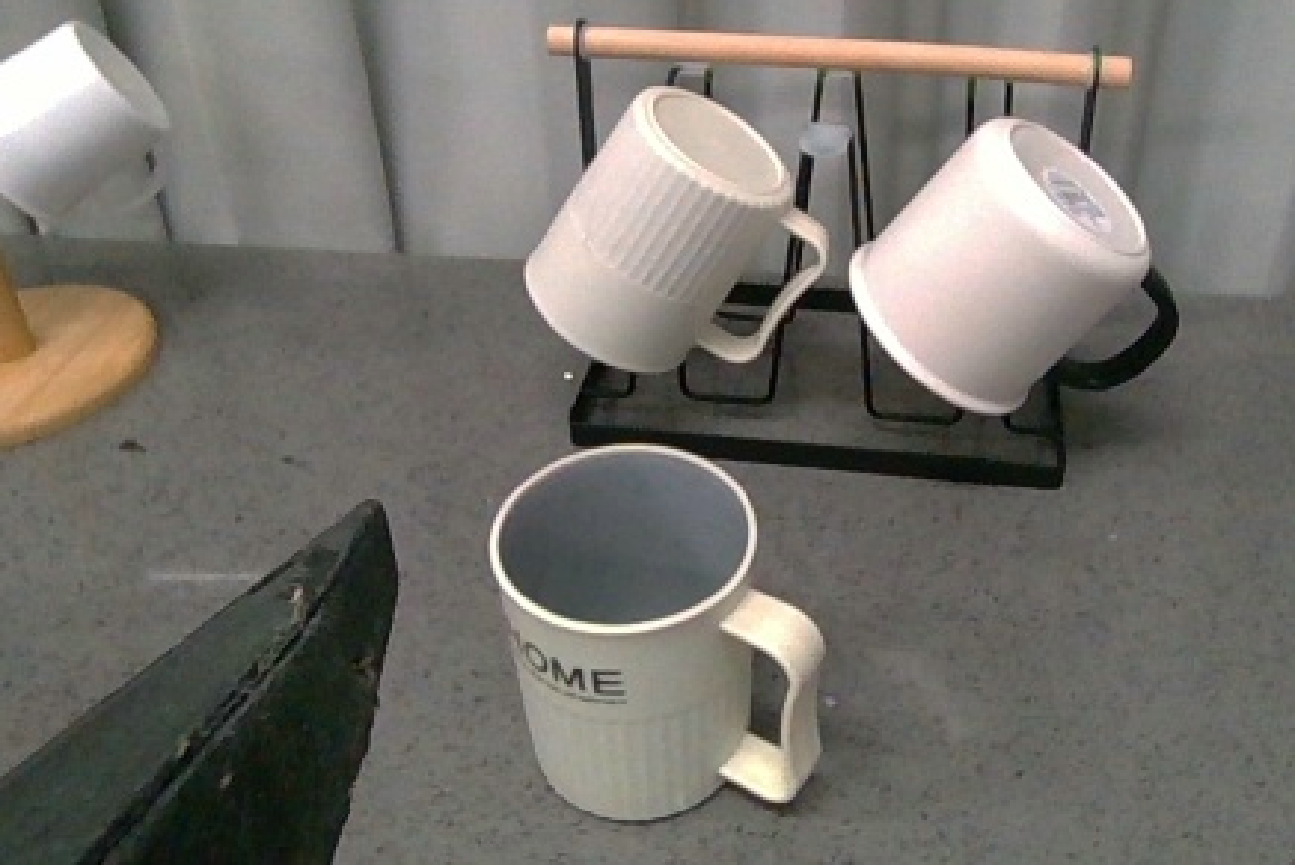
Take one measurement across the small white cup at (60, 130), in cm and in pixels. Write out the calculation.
True span ≈ 6.6 cm
Edges: (17, 54), (93, 188)
Span in pixels = sqrt((93 - 17)^2 + (188 - 54)^2) = 154 px
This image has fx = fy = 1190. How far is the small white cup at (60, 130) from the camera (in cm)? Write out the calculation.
Depth = focal length * true span / span in pixels = 1190 * 6.6 / 154 = 51.0 cm
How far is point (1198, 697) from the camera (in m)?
0.43
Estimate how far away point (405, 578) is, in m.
0.48
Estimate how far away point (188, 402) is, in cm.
58.1
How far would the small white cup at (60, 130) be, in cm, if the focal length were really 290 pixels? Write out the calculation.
Depth = focal length * true span / span in pixels = 290 * 6.6 / 154 = 12.4 cm
